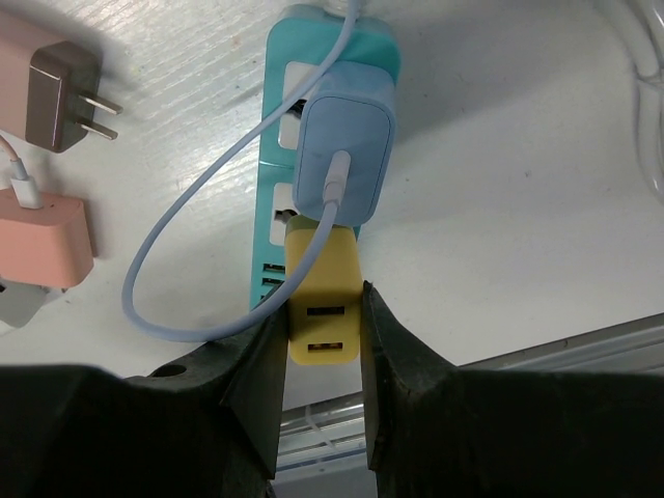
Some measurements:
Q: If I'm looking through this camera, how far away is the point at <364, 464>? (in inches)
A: ~14.8 in
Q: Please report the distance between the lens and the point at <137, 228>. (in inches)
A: ~8.8 in
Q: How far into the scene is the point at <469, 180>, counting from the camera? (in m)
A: ~0.205 m
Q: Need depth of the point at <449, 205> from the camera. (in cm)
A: ~21.4 cm
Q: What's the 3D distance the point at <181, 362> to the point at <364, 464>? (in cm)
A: ~34.9 cm
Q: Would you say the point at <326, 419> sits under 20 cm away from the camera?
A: no
